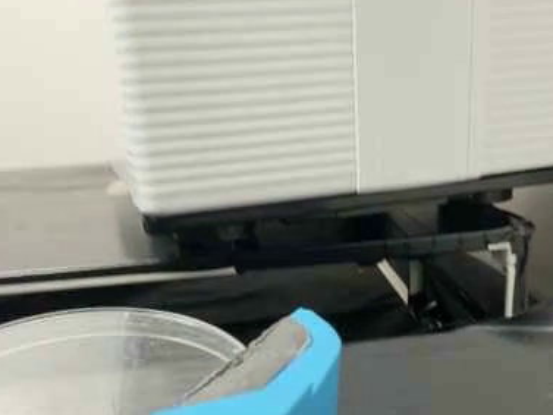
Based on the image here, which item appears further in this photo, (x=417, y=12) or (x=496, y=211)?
(x=496, y=211)

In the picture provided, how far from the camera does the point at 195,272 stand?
1.439ft

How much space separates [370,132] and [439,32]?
66 mm

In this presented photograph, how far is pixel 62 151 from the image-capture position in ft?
3.534

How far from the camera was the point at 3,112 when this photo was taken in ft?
3.481

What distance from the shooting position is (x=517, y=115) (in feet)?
1.335

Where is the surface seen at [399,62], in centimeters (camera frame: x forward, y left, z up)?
(37.8, -6.9, 8.1)

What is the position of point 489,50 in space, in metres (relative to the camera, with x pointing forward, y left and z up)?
(0.390, -0.123, 0.090)

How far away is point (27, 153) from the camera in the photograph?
107.5 centimetres

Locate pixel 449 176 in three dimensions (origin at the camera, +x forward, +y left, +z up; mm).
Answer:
(405, -106, 19)

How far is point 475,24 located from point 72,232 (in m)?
0.340

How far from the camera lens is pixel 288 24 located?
0.362 metres

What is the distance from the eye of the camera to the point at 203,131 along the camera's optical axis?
1.192 ft

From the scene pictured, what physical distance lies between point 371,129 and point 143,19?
13.7 cm

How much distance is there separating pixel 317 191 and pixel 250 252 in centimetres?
8.1

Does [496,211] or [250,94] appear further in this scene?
[496,211]

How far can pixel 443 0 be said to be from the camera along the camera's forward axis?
37.6 centimetres

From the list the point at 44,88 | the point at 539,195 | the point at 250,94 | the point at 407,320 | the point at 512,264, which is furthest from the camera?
the point at 44,88

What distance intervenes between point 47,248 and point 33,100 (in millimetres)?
636

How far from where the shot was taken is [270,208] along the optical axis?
38.7cm

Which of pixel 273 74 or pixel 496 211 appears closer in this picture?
pixel 273 74

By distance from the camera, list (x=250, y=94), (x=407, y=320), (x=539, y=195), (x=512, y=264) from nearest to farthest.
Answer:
(x=250, y=94) < (x=512, y=264) < (x=539, y=195) < (x=407, y=320)

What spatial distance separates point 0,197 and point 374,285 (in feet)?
1.439
